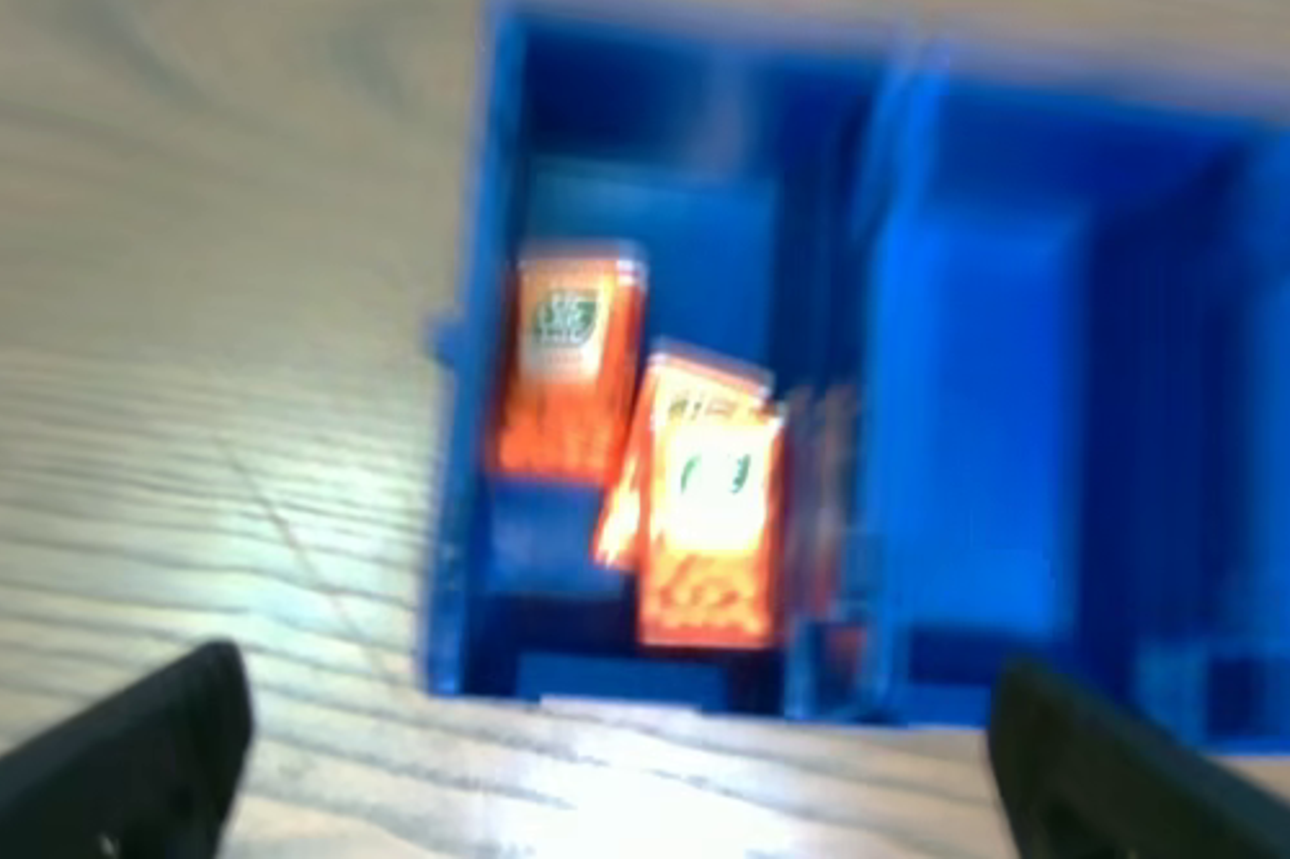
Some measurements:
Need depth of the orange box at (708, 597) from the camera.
I'd say 23.3 cm.
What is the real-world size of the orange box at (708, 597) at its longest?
Best guess, 6.4 cm.
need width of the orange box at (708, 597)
Around 3.9 cm across.
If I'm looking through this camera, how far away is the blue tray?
The blue tray sits about 26.1 cm away.
